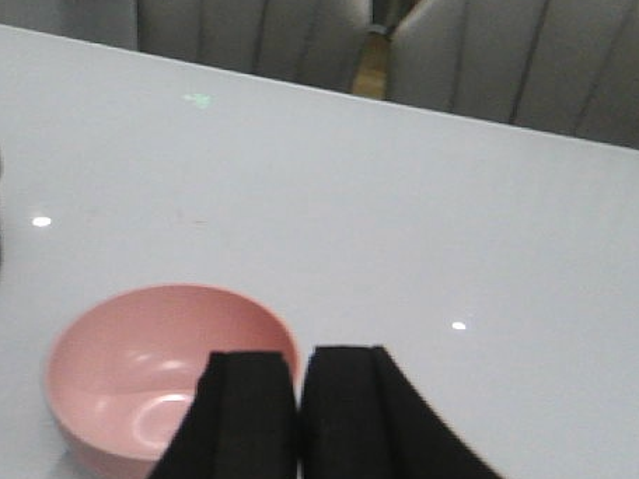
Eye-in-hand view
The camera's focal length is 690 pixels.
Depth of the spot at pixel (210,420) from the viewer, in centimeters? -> Approximately 9.5 cm
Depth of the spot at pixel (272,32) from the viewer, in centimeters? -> Approximately 138.4 cm
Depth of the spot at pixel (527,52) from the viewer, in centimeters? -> Approximately 125.0 cm
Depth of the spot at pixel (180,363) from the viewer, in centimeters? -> Approximately 42.5 cm
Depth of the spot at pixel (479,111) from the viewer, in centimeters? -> Approximately 128.9 cm
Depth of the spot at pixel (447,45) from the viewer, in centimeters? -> Approximately 122.8 cm
